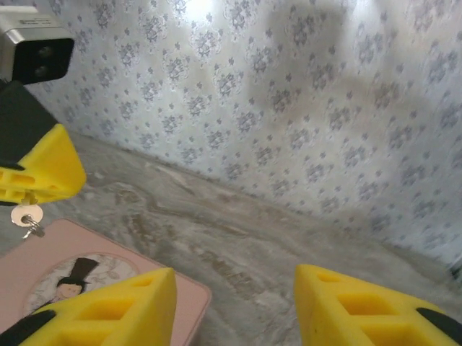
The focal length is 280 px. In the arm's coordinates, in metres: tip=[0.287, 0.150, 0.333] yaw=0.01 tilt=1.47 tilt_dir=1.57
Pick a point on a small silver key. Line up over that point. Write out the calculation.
Small silver key: pixel (27, 216)
Where the gripper would land: below the image
Error right in the image ≈ -0.093 m
Error up in the image ≈ 0.037 m
Image right, in the arm's axes = (cos(yaw), sin(yaw)) = (cos(0.01), sin(0.01)) = (1.000, 0.010)
Image up, in the arm's axes = (-sin(yaw), cos(yaw)) = (-0.010, 1.000)
Move = error right · image right + error up · image up = -0.093 · (1.000, 0.010) + 0.037 · (-0.010, 1.000) = (-0.093, 0.036) m
New position = tip + move = (0.287, 0.150) + (-0.093, 0.036) = (0.194, 0.186) m
Length of the move = √((-0.093)² + 0.036²) = 0.100 m
Already lined up (within 0.02 m)? 0.100 ≥ 0.02, so no
